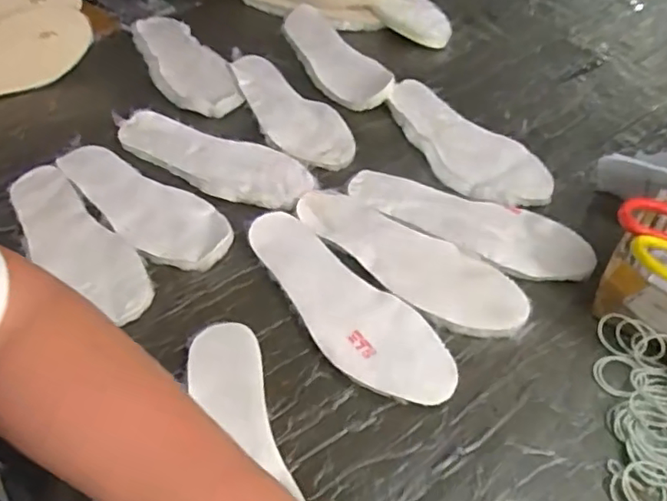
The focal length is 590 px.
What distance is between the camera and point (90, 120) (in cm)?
78.9

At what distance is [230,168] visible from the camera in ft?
2.371

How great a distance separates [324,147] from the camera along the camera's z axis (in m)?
0.741

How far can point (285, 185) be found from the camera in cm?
69.2

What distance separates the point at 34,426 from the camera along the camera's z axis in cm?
33.7

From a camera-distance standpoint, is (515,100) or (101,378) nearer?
(101,378)

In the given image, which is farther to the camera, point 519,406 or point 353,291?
point 353,291

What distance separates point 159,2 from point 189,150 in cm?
44.1

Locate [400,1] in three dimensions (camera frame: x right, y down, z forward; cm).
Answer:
(10.7, -40.0, 93.7)

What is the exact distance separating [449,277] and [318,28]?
0.520m

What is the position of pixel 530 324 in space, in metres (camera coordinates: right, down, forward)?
(0.191, 0.072, 0.567)

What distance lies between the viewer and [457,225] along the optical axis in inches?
25.19

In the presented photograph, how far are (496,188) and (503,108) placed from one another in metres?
0.213

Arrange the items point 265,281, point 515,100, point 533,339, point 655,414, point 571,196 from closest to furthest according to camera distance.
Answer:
point 655,414
point 533,339
point 265,281
point 571,196
point 515,100

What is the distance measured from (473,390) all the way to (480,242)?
0.534 feet

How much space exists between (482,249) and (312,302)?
0.187 meters

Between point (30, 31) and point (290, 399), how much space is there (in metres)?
0.668

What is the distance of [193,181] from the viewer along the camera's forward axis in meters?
0.708

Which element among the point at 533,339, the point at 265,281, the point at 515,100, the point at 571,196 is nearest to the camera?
the point at 533,339

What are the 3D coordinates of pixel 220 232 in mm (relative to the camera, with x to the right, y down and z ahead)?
(-123, -20, 641)

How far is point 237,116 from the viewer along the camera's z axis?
2.608ft

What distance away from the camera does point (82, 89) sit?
822 millimetres

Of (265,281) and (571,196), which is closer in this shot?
(265,281)
